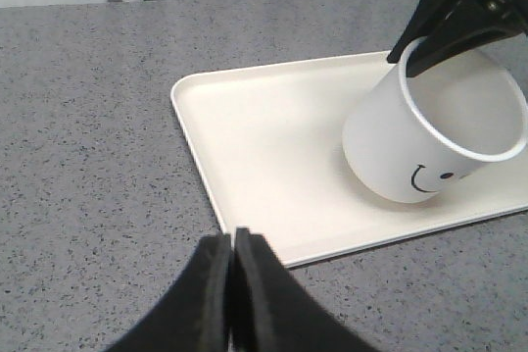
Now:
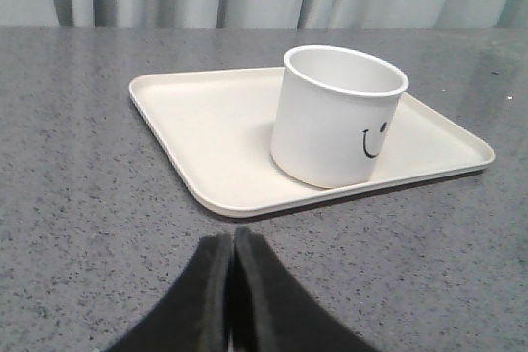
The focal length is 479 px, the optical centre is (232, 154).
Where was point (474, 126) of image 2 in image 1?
out of view
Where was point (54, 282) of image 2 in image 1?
[82, 346]
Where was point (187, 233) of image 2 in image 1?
hidden
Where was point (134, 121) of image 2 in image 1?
[174, 132]
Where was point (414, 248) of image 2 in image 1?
[461, 312]
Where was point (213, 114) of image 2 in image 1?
[257, 122]
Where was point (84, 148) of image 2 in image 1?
[121, 171]
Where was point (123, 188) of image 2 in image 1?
[157, 225]
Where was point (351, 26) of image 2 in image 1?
out of view
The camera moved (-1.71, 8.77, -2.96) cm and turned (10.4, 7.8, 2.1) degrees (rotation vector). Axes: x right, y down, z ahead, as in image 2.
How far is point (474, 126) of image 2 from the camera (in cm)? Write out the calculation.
Match in image 1: out of view, so can't triangulate
Depth by eye ≈ 52.2 cm
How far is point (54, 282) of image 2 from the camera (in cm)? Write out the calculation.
Match in image 1: (82, 346)
Lens distortion: small
Without the rotation = (82, 346) rotated by (-10.4, -7.8, -2.1) degrees = (-3, 479)
Parallax in y = 479 - 282 = 197 px
Pixels from centre = 479 - 154 = 325 px
Depth = (focal length · move down - pixels from centre · move ahead) / parallax = (479 · 8.77 - 325 · (-2.96)) / 197 = (4200.83 - (-962)) / 197 = 5162.83 / 197 = 26.2 cm
